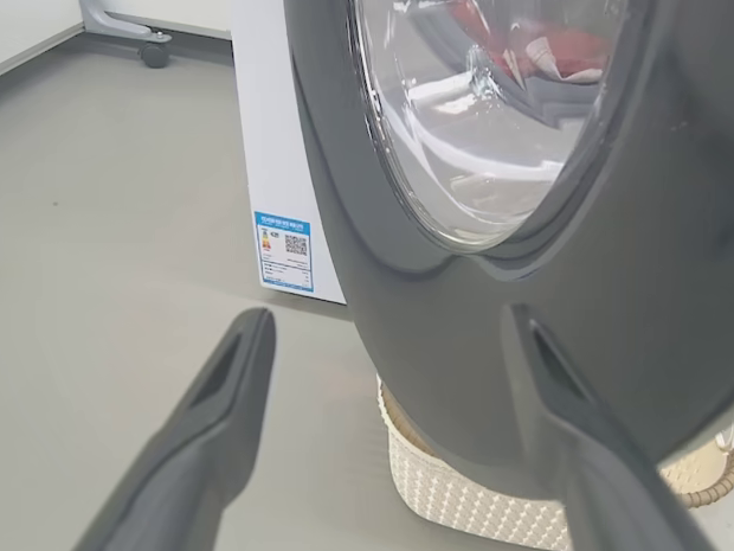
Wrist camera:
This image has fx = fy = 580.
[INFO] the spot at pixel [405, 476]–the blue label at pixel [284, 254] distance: 286 millimetres
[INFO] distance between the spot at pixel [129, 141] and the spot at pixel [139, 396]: 545 millimetres
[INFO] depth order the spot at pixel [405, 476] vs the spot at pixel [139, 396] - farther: The spot at pixel [139, 396]
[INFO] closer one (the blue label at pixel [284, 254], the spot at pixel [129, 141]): The blue label at pixel [284, 254]
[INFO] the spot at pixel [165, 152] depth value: 968 millimetres
